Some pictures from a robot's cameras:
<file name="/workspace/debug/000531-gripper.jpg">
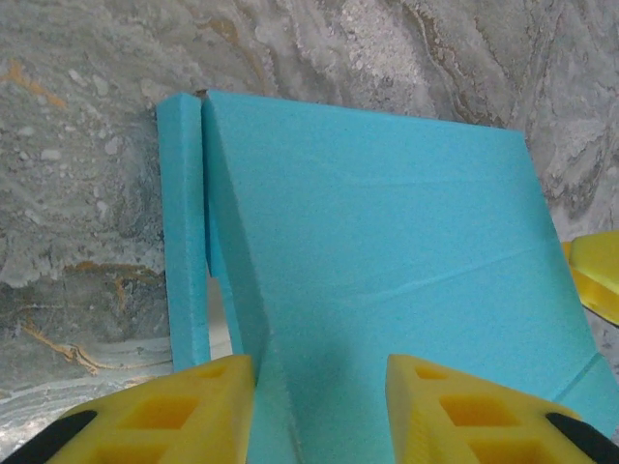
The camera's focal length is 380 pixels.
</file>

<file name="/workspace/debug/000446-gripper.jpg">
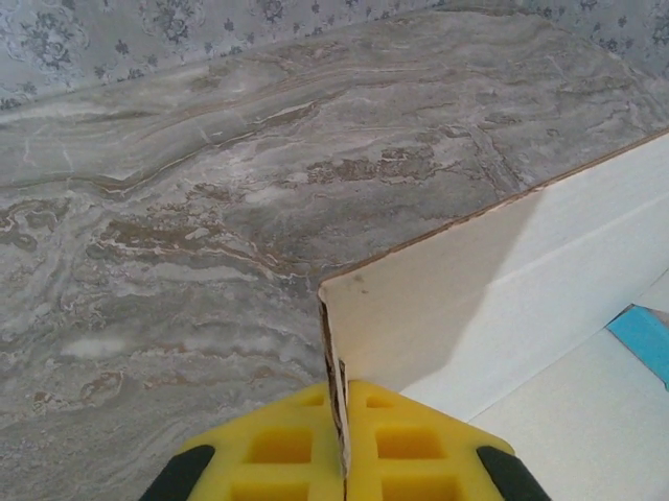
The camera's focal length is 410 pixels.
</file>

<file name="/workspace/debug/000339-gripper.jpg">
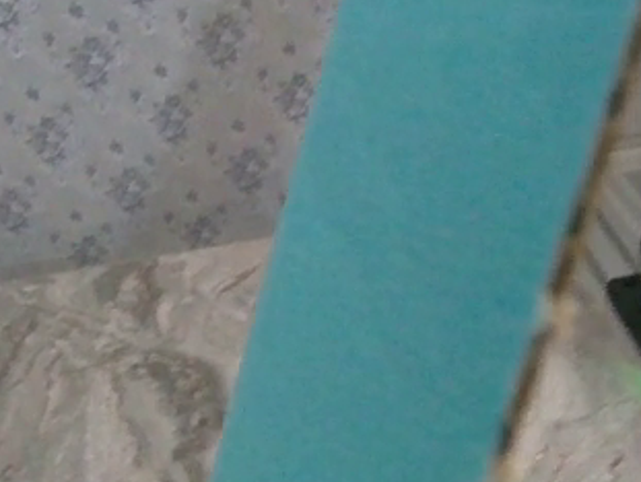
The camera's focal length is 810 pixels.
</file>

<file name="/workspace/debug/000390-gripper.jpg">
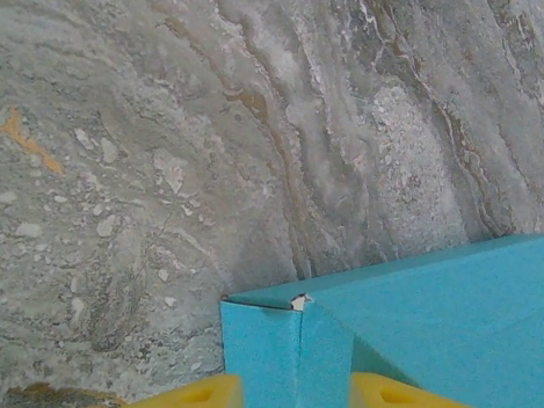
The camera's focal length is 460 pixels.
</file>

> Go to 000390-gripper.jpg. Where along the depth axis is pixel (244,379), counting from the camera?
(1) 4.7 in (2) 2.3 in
1
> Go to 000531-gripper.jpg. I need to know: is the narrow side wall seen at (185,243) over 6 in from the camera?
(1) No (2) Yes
1
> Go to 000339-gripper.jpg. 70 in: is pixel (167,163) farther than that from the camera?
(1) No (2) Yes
1
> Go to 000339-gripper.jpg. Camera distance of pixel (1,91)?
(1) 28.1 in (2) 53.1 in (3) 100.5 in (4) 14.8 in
1
